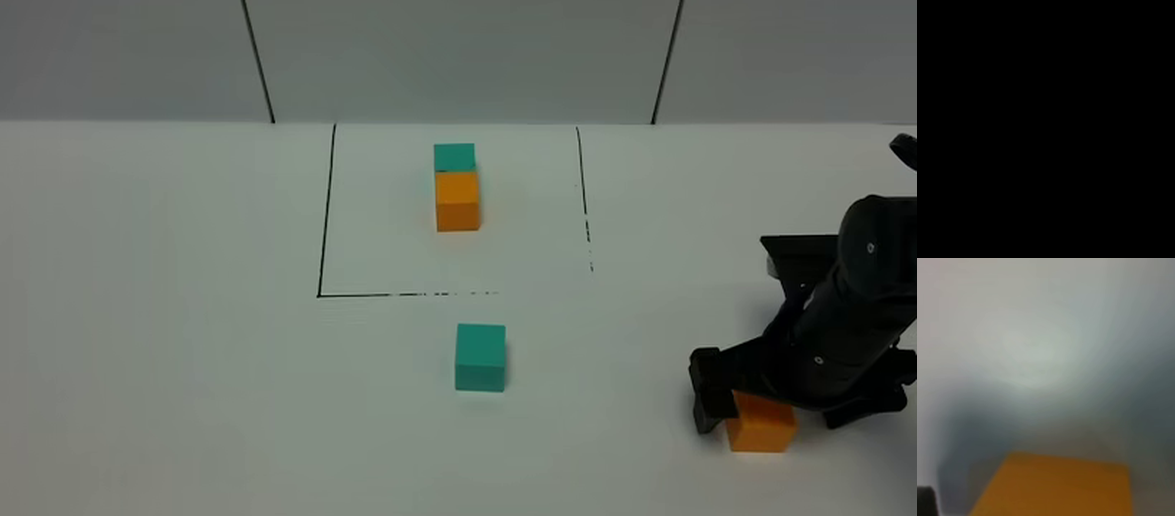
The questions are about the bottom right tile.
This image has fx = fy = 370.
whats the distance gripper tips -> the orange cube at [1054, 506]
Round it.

3 cm

